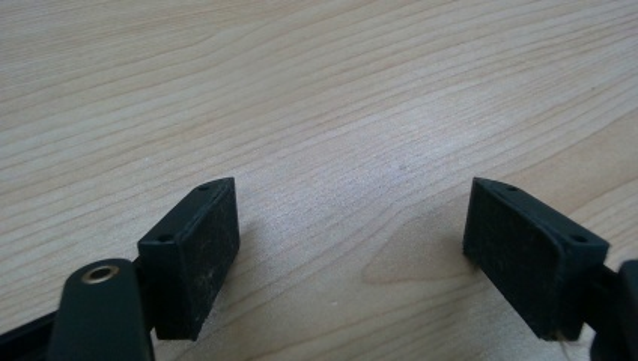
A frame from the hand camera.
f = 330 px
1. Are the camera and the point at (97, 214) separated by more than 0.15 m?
no
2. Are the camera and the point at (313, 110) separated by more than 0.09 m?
yes
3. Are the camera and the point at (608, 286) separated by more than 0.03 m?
yes
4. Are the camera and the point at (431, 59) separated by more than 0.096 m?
yes
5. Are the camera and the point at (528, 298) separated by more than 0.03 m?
yes
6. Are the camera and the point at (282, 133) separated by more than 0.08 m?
yes
